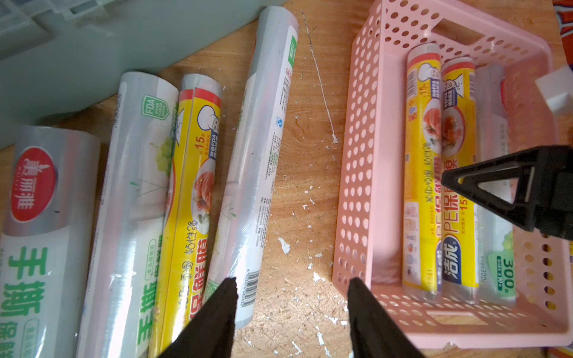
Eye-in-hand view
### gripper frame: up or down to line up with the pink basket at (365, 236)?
down

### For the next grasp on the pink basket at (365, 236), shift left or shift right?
right

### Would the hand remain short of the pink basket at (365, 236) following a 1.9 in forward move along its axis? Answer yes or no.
yes

